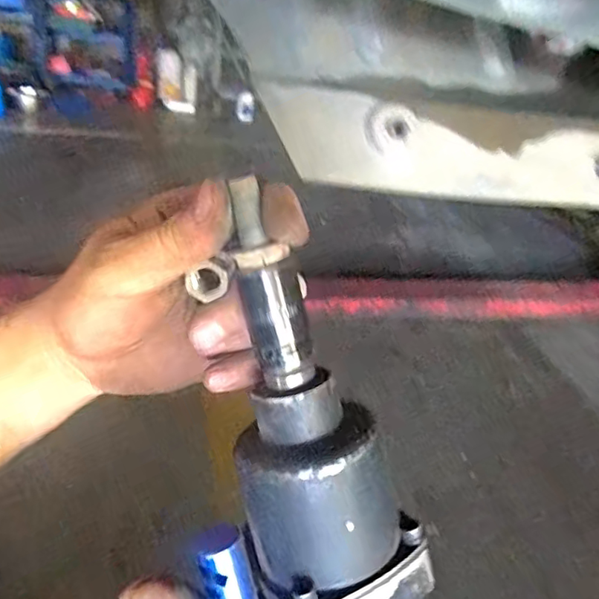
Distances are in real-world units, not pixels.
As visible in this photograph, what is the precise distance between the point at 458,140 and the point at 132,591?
1.639 ft

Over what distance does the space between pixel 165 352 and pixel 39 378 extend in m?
0.065

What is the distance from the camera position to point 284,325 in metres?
0.206

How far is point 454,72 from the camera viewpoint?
1.883ft

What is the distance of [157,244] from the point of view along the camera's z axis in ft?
0.697

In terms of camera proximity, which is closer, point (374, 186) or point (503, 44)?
point (374, 186)

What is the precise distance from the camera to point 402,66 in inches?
21.93

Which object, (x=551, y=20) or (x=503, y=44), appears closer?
(x=551, y=20)

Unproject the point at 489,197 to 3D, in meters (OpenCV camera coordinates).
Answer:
(0.194, -0.104, 0.568)

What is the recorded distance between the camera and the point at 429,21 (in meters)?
0.567

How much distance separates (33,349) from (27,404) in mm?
32

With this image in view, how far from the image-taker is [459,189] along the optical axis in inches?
21.80

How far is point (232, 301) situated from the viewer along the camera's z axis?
0.220 meters

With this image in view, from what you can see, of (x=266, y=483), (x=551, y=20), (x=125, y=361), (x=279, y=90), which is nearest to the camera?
(x=266, y=483)

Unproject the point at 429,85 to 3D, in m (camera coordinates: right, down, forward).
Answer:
(0.131, -0.217, 0.564)

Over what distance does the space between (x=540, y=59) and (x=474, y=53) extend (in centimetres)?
8.2

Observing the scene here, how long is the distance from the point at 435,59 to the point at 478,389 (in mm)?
1054

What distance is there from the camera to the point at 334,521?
20.2 centimetres

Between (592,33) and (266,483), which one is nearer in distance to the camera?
(266,483)

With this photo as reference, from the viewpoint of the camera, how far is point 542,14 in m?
0.355

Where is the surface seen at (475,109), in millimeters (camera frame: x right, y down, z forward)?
(182, -197, 577)

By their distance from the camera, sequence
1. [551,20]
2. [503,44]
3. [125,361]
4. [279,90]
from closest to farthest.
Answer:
[125,361] < [551,20] < [279,90] < [503,44]

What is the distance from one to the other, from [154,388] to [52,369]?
1.91 inches
